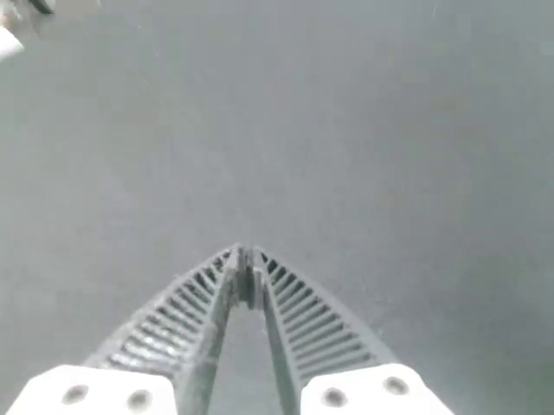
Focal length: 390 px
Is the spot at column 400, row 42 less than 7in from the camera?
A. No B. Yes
A. No
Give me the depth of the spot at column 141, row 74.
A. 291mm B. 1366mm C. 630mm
A. 291mm
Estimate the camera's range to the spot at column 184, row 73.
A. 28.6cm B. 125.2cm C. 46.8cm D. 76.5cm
A. 28.6cm
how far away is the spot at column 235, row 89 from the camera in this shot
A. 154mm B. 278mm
B. 278mm
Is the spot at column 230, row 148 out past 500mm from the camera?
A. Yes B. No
B. No
